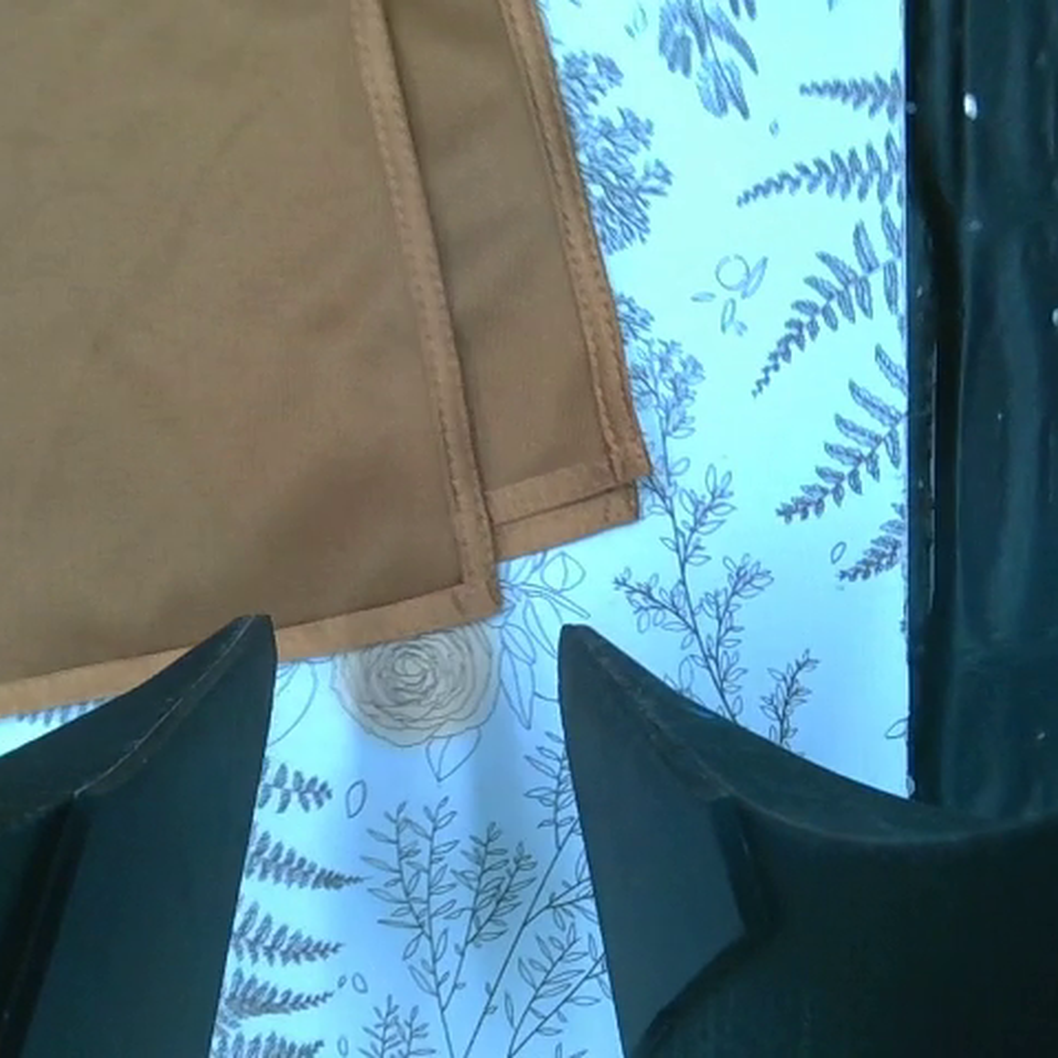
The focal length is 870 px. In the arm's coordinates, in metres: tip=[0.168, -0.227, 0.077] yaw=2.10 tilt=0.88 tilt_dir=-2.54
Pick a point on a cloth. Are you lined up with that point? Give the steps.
Cloth: at (162, 318)
Where the gripper would land, going straight down: (435, 614)
Gap right in the picture ≈ -0.066 m
Gap up in the picture ≈ 0.070 m
Picture right, in the arm's axes = (cos(yaw), sin(yaw)) = (cos(2.10), sin(2.10)) = (-0.505, 0.863)
Picture up, in the arm's axes = (-sin(yaw), cos(yaw)) = (-0.863, -0.505)
Move = gap right × picture right + gap up × picture up = -0.066 × (-0.505, 0.863) + 0.070 × (-0.863, -0.505) = (-0.027, -0.092) m
Target = tip + move = (0.168, -0.227) + (-0.027, -0.092) = (0.141, -0.319) m
Distance to move = √((-0.027)² + (-0.092)²) = 0.096 m
Lined up (within 0.02 m)? 0.096 ≥ 0.02, so no
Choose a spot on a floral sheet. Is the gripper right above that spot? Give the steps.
Floral sheet: at (417, 915)
Where the gripper would land, going straight down: (435, 614)
Gap right in the picture ≈ -0.005 m
Gap up in the picture ≈ -0.074 m
Picture right, in the arm's axes = (cos(yaw), sin(yaw)) = (cos(2.10), sin(2.10)) = (-0.505, 0.863)
Picture up, in the arm's axes = (-sin(yaw), cos(yaw)) = (-0.863, -0.505)
Move = gap right × picture right + gap up × picture up = -0.005 × (-0.505, 0.863) + (-0.074) × (-0.863, -0.505) = (0.066, 0.033) m
Target = tip + move = (0.168, -0.227) + (0.066, 0.033) = (0.234, -0.194) m
Distance to move = √(0.066² + 0.033²) = 0.074 m
Lined up (within 0.02 m)? 0.074 ≥ 0.02, so no
